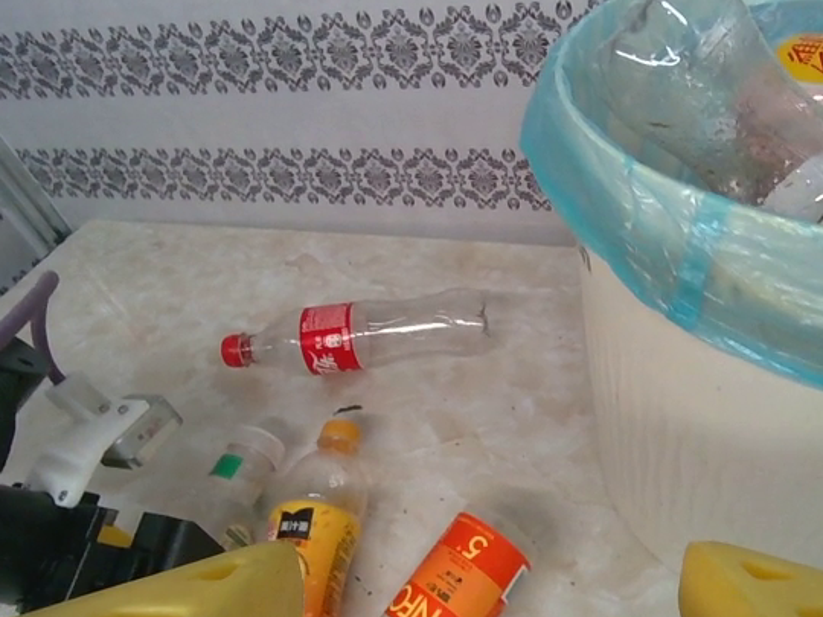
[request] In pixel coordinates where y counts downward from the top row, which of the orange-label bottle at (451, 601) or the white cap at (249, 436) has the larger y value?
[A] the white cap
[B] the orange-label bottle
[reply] B
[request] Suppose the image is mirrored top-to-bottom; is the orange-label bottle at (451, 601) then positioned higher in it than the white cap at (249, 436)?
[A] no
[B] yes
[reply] B
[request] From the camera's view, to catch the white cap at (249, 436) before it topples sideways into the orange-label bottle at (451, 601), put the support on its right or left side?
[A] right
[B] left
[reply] A
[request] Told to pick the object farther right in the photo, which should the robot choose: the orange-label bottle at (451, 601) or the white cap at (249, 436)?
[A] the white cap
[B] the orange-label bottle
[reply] B
